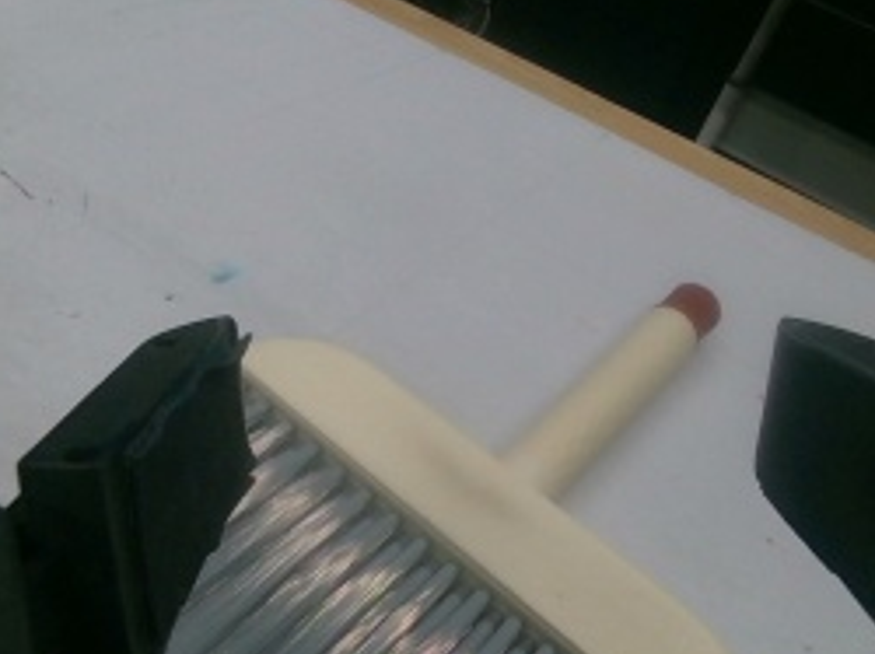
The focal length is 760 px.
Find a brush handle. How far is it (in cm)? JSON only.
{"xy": [600, 403], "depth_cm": 26.2}
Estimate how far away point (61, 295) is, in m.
0.241
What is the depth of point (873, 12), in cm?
140.2
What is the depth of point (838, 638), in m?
0.218
